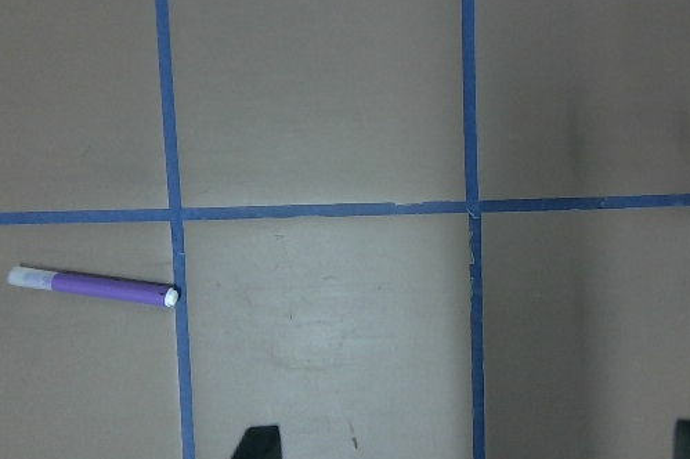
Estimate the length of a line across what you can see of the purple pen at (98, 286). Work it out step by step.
True span ≈ 13.9 cm
Edge pixels: (8, 274), (178, 297)
Span in the image = √((178 − 8)² + (297 − 274)²) = 172 px
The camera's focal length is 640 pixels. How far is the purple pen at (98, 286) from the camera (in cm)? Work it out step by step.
Distance = focal length × true span / span in the image = 640 × 13.9 / 172 = 51.7 cm
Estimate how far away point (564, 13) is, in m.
0.502
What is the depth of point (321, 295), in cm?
52.1
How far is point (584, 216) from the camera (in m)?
0.516
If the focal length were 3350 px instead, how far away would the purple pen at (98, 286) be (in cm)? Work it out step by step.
Distance = focal length × true span / span in the image = 3350 × 13.9 / 172 = 270.7 cm
